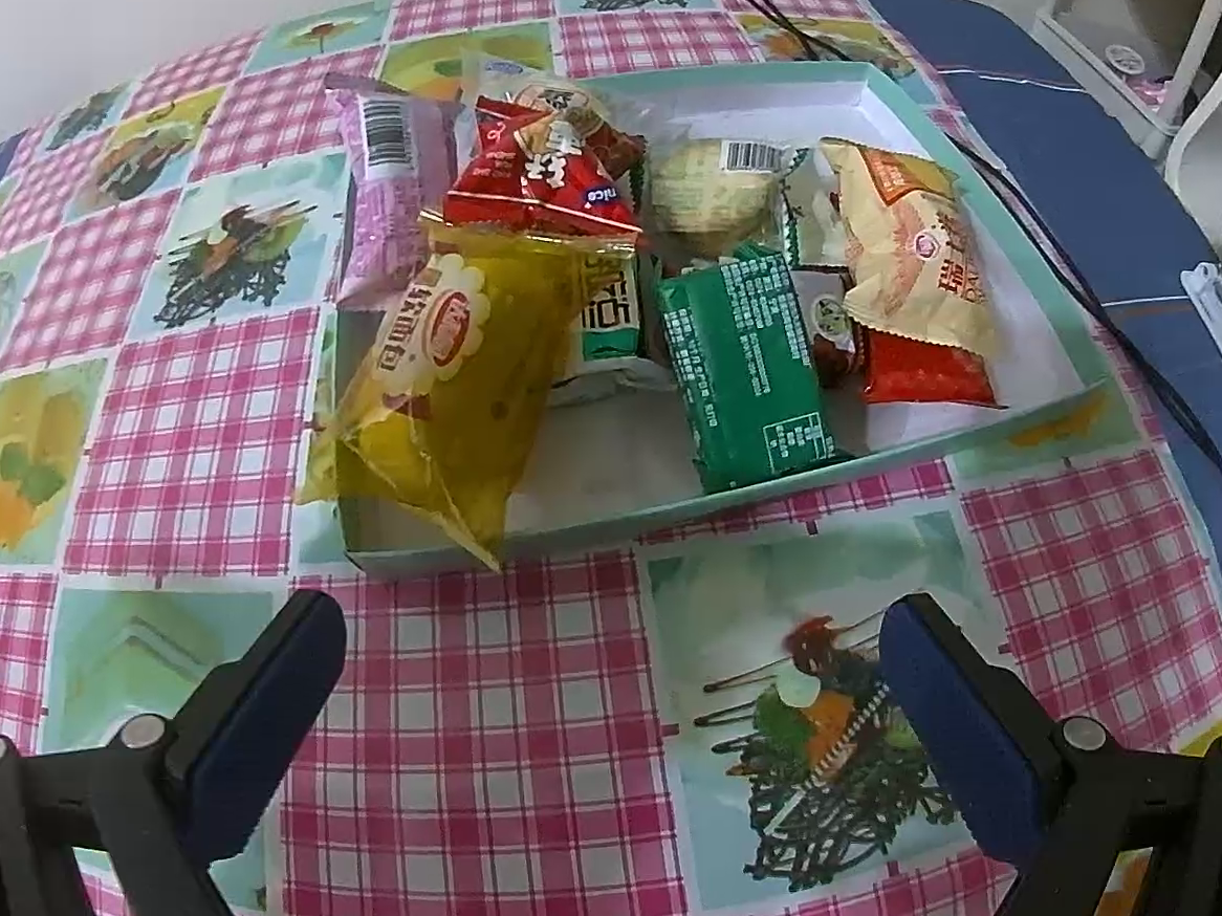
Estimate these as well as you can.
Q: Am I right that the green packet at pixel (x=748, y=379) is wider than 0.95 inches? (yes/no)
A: yes
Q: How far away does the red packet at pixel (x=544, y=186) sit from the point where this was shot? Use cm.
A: Estimated at 22.1 centimeters.
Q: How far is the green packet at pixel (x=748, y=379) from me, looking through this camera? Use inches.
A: About 7.7 inches.
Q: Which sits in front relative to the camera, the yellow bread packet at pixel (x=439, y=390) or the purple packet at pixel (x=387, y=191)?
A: Going with the yellow bread packet.
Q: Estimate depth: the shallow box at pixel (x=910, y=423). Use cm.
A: 23.2 centimeters, roughly.
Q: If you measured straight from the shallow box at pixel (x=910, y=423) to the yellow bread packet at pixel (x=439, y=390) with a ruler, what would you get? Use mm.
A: Somewhere around 175 millimeters.
